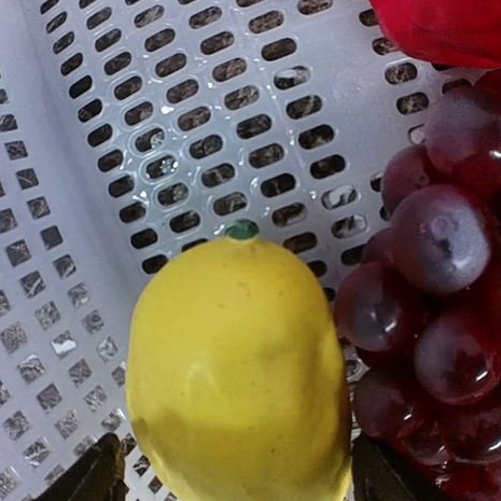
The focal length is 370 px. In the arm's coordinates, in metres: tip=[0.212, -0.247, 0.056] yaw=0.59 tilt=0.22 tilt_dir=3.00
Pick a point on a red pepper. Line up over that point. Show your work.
Red pepper: pixel (487, 29)
Going straight down, the gripper lands at: (239, 451)
Offset right in the picture ~ 0.045 m
Offset up in the picture ~ 0.099 m
Picture right, in the arm's axes = (cos(yaw), sin(yaw)) = (cos(0.59), sin(0.59)) = (0.831, 0.556)
Picture up, in the arm's axes = (-sin(yaw), cos(yaw)) = (-0.556, 0.831)
Move = offset right * picture right + offset up * picture up = 0.045 * (0.831, 0.556) + 0.099 * (-0.556, 0.831) = (-0.018, 0.107) m
New position = tip + move = (0.212, -0.247) + (-0.018, 0.107) = (0.194, -0.140) m
Distance to move = sqrt((-0.018)**2 + 0.107**2) = 0.109 m
Lined up already (within 0.02 m)? 0.109 >= 0.02, so no
